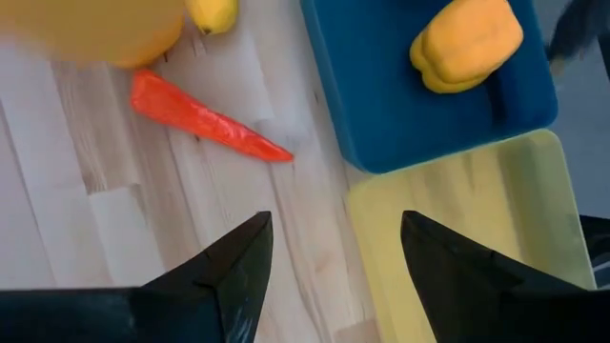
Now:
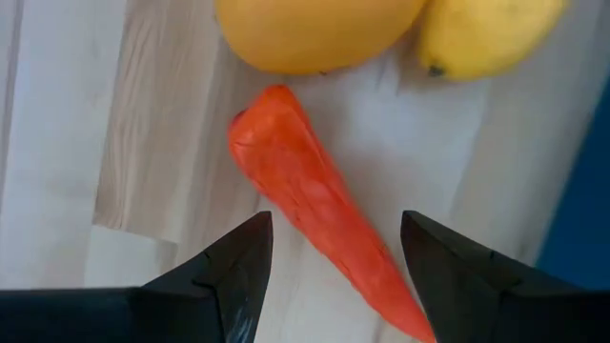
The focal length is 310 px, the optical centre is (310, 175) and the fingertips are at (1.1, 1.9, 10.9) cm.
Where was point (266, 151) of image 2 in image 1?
[148, 96]
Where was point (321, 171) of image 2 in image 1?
[182, 96]
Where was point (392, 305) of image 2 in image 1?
[262, 149]
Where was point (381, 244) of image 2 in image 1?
[233, 119]
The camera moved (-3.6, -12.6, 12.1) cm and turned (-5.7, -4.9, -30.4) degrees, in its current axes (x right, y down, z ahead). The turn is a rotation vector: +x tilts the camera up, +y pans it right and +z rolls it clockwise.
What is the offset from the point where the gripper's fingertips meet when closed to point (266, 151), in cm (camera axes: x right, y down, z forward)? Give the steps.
Same point in image 1: (148, 96)
Lens distortion: small
With the camera's turn undone = (148, 96) rotated by (5.7, 4.9, 30.4) degrees = (243, 1)
Parallax in y = 1 - 151 = -150 px
Pixels from centre = 1 - 175 = -174 px
Depth = (focal length · move down - pixels from centre · move ahead) / parallax = (310 · (-12.6) - (-174) · 12.1) / (-150) = (-3906 - (-2105.4)) / (-150) = -1800.6 / (-150) = 12.0 cm
Right of the camera = (x - centre x) · depth / focal length = (266 - 310) · 12.0 / 310 = -1.7 cm
Down from the camera = (y - centre y) · depth / focal length = (151 - 175) · 12.0 / 310 = -0.9 cm
Offset = (right, down, depth) - fingertips = (-1.7, -0.9, 12.0) - (1.1, 1.9, 10.9) = (-2.8, -2.8, 1.1) cm
Is that point where the fingertips would close? no
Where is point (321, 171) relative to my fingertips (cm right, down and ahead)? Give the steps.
Same point in image 1: (182, 96)
Lens distortion: small
With the camera's turn undone = (182, 96) rotated by (5.7, 4.9, 30.4) degrees = (272, 17)
Parallax in y = 17 - 171 = -154 px
Pixels from centre = 17 - 175 = -158 px
Depth = (focal length · move down - pixels from centre · move ahead) / parallax = (310 · (-12.6) - (-158) · 12.1) / (-154) = (-3906 - (-1911.8)) / (-154) = -1994.2 / (-154) = 12.9 cm
Right of the camera = (x - centre x) · depth / focal length = (321 - 310) · 12.9 / 310 = 0.5 cm
Down from the camera = (y - centre y) · depth / focal length = (171 - 175) · 12.9 / 310 = -0.2 cm
Offset = (right, down, depth) - fingertips = (0.5, -0.2, 12.9) - (1.1, 1.9, 10.9) = (-0.6, -2.1, 2.0) cm
Is that point where the fingertips would close? no
